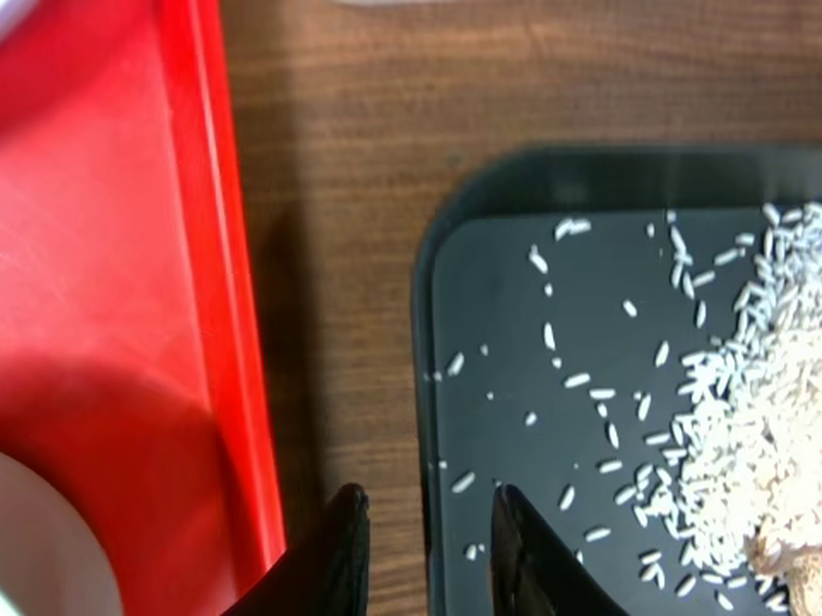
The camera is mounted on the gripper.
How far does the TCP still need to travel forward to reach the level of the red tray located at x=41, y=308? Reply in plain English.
In the gripper's forward direction, the gap from the tips to the red tray located at x=41, y=308 measures 1.5 inches.
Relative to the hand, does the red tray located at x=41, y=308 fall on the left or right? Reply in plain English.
From the hand's current position, the red tray located at x=41, y=308 is to the left.
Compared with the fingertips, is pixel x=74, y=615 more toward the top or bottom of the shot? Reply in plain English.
Pixel x=74, y=615 is closer to the bottom edge than the fingertips.
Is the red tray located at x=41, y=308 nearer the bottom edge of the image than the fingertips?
No.
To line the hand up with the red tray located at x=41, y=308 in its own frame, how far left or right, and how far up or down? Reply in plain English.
The sideways and vertical offset from the gripper's axis to the red tray located at x=41, y=308 is 3.3 inches to the left and 0.8 inches up.
